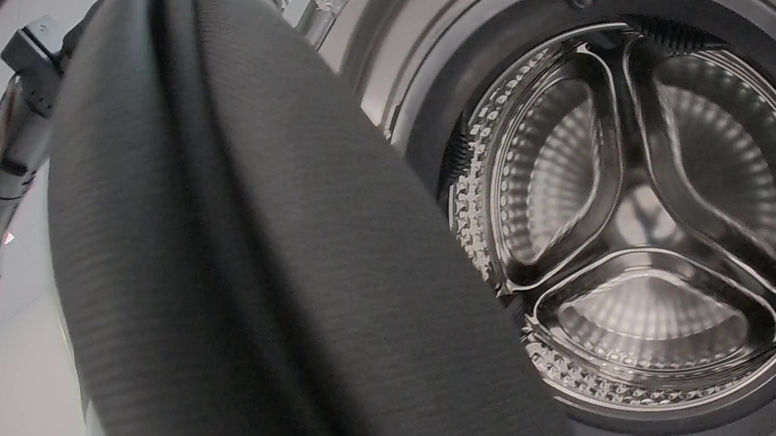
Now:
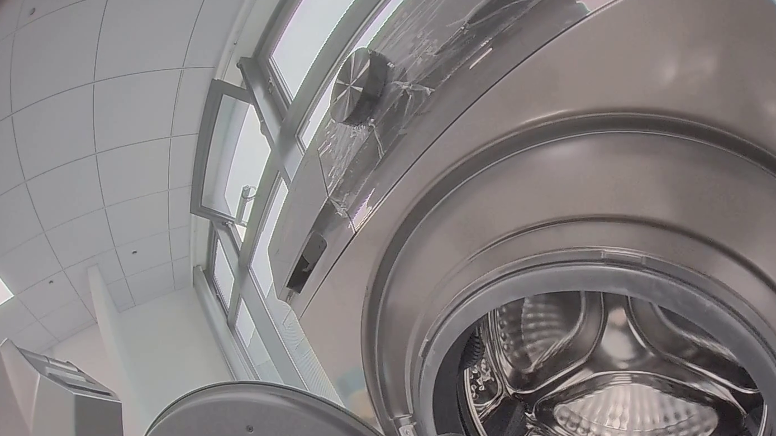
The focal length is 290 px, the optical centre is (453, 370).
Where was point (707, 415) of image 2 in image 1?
[733, 322]
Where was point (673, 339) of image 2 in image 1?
[697, 212]
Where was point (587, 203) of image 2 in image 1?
out of view
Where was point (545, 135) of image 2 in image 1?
out of view
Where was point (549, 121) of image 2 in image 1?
out of view
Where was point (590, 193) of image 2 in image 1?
out of view
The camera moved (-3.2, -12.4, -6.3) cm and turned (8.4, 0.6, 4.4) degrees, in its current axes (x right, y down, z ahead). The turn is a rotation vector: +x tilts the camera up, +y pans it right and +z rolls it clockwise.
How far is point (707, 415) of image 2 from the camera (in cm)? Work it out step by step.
Same point in image 1: (733, 322)
Lens distortion: too large to triangulate
Depth by eye ≈ 37.1 cm
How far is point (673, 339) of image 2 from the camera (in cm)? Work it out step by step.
Same point in image 1: (697, 212)
Lens distortion: too large to triangulate
Depth by eye ≈ 35.1 cm
